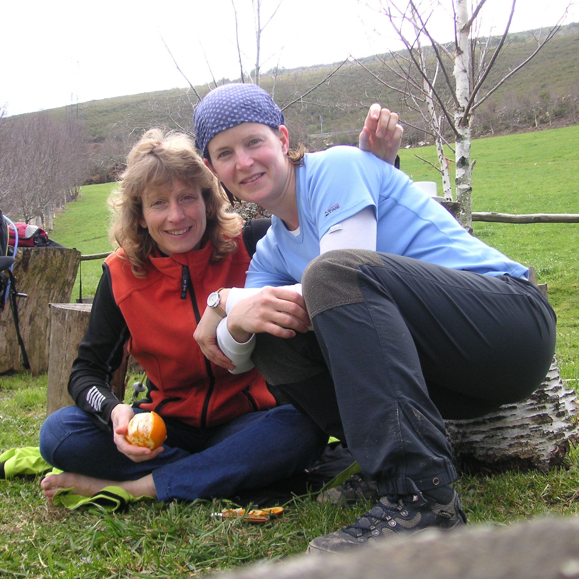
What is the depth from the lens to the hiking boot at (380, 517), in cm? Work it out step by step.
Edge pixels: (307, 547), (465, 514)
Physical span across the view ≈ 27.8 cm
Span in pixels = sqrt((465 - 307)^2 + (547 - 514)^2) = 161 px
Focal length ≈ 830 px
Distance from the camera = focal length * physical span / span in pixels = 830 * 27.8 / 161 = 143.3 cm
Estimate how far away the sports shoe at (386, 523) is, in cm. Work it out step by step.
Edge pixels: (307, 548), (465, 515)
Physical span across the view ≈ 27.9 cm
Span in pixels = sqrt((465 - 307)^2 + (548 - 515)^2) = 161 px
Distance from the camera = focal length * physical span / span in pixels = 830 * 27.9 / 161 = 143.8 cm
